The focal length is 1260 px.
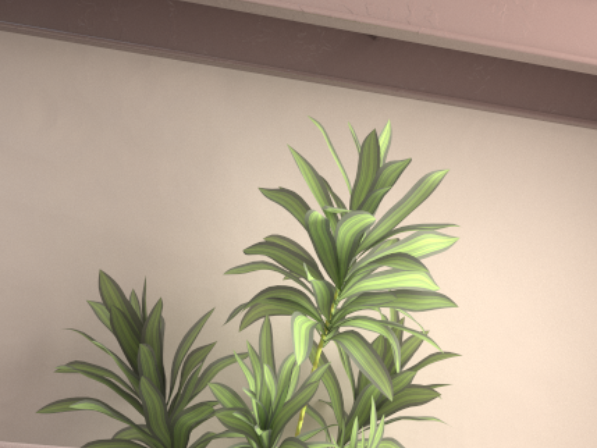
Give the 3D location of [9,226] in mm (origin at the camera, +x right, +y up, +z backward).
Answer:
(-815, -21, -3792)

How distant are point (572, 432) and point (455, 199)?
2.73ft

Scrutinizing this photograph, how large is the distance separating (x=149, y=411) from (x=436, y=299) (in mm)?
799

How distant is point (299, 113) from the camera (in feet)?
12.9

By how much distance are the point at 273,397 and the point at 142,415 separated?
19.9 inches

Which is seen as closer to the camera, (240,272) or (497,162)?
(240,272)

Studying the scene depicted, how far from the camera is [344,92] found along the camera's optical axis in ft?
13.0

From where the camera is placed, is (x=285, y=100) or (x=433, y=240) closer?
(x=433, y=240)

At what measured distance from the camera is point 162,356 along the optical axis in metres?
3.48

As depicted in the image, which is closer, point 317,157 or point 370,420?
point 370,420

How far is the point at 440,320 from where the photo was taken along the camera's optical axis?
395 cm

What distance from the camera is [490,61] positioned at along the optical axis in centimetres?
403

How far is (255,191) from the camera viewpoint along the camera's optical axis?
3905 mm

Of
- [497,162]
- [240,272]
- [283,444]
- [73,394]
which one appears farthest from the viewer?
[497,162]

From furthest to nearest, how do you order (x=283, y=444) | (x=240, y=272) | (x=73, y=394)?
(x=73, y=394)
(x=240, y=272)
(x=283, y=444)

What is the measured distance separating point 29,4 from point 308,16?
0.98m

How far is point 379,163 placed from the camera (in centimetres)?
324

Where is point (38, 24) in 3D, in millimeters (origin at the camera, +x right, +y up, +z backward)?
(-714, 535, -3841)

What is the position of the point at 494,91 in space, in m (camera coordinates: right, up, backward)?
(0.61, 0.41, -4.03)

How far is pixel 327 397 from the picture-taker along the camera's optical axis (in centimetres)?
388

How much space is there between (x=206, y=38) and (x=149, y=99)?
0.80 ft

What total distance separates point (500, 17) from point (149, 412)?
1348mm

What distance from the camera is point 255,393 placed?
3149 mm
